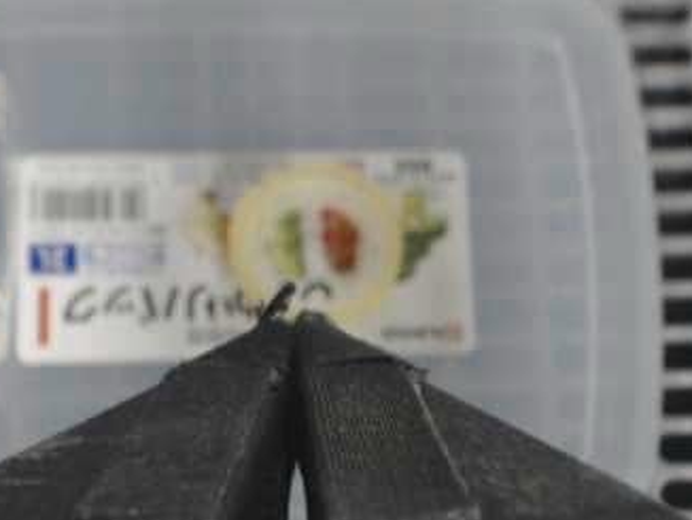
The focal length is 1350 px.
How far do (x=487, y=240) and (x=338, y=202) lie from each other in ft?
0.129

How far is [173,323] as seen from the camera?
1.104ft

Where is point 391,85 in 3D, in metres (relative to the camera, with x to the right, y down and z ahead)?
(0.012, -0.046, 0.357)

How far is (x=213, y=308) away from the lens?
0.338 m

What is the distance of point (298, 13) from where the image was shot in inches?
14.22

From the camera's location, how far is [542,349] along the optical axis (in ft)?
1.116

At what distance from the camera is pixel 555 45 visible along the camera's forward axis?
0.362 meters

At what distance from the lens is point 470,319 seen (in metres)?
0.341

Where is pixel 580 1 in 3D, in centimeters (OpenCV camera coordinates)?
(6.3, -7.0, 36.6)

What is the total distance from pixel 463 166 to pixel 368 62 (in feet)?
0.124

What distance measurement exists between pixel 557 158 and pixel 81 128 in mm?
124

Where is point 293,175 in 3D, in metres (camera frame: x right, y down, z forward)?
(-0.013, -0.022, 0.348)

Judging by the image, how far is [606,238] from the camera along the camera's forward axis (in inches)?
13.69

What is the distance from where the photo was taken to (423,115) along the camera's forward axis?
0.355 m

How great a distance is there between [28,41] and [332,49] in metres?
0.080

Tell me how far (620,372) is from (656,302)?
0.067ft

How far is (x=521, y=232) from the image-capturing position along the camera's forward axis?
1.139ft

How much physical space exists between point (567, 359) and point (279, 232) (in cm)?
8.0
